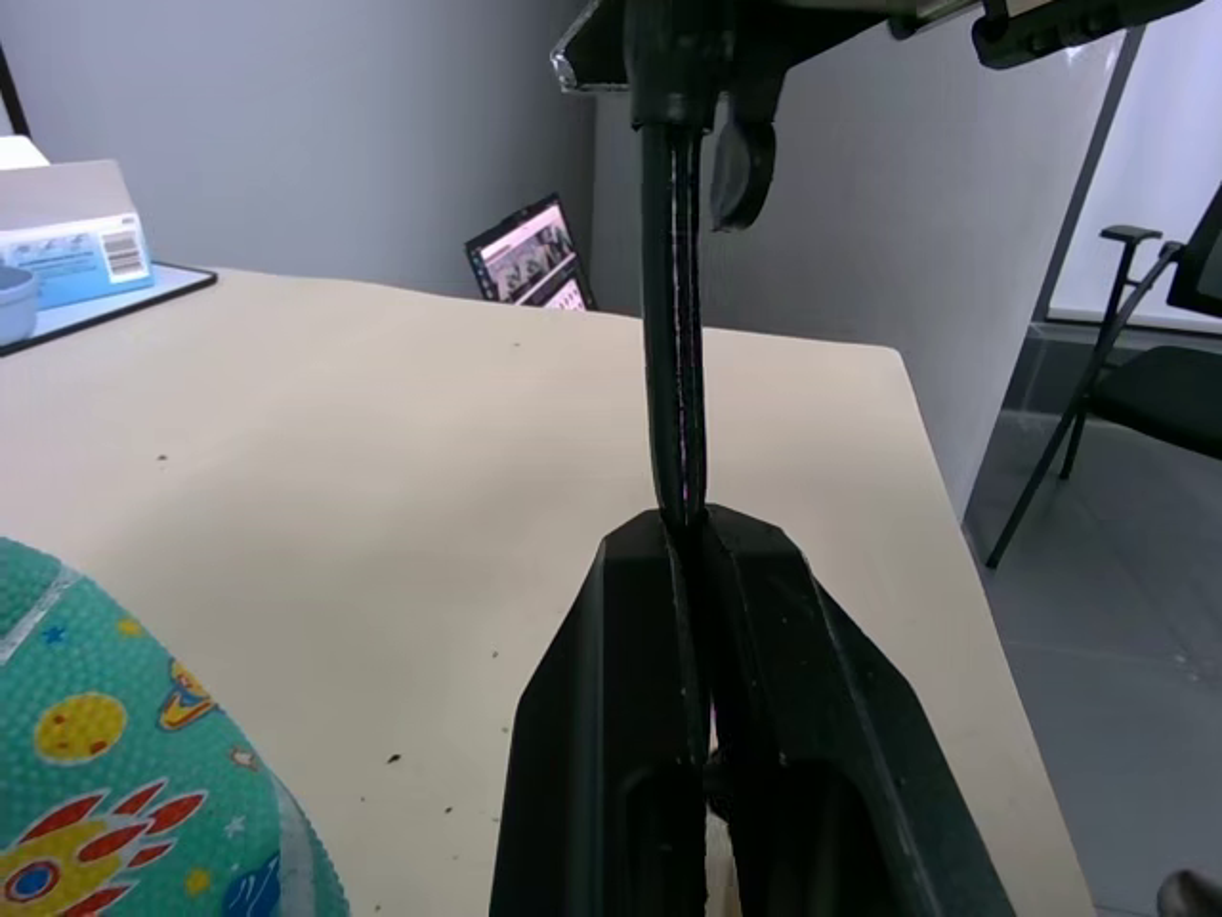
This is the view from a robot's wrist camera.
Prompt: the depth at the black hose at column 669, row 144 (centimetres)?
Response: 9.6cm.

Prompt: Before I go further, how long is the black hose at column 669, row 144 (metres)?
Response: close to 0.052m

